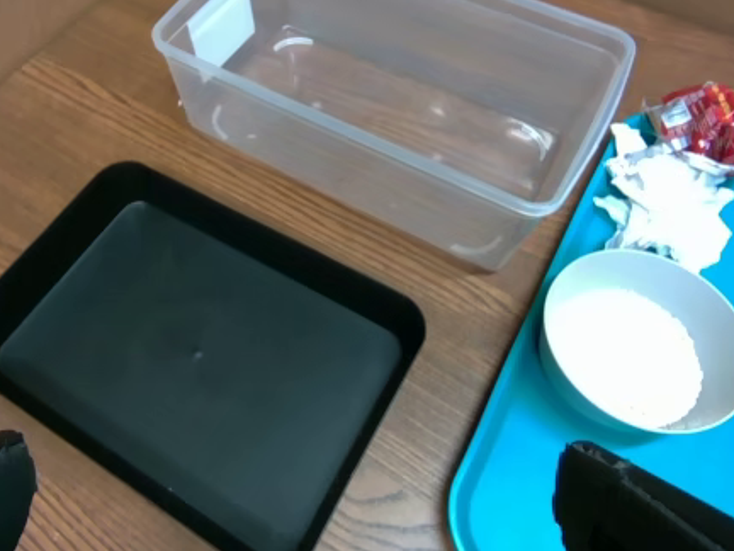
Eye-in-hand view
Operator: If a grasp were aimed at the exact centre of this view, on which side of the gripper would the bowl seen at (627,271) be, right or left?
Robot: Right
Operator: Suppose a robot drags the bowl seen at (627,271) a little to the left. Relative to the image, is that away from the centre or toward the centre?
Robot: Toward the centre
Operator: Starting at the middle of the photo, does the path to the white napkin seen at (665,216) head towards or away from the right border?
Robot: Towards
